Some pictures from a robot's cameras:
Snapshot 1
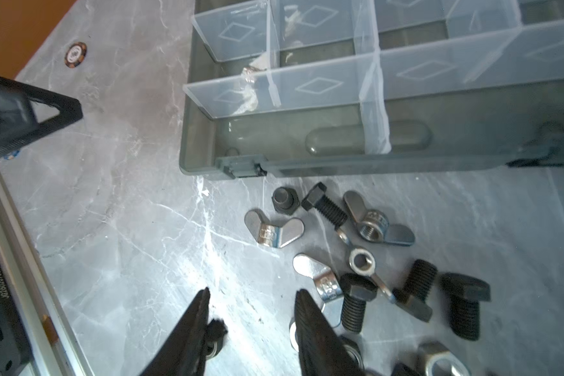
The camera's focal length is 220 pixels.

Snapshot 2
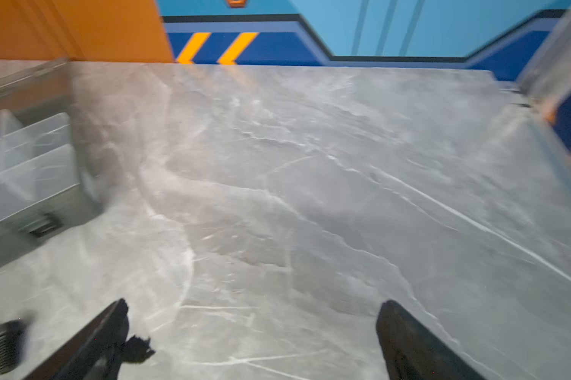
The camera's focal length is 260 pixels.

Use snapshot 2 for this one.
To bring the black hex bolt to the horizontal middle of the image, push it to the right.
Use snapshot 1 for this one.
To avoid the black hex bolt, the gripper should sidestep left.
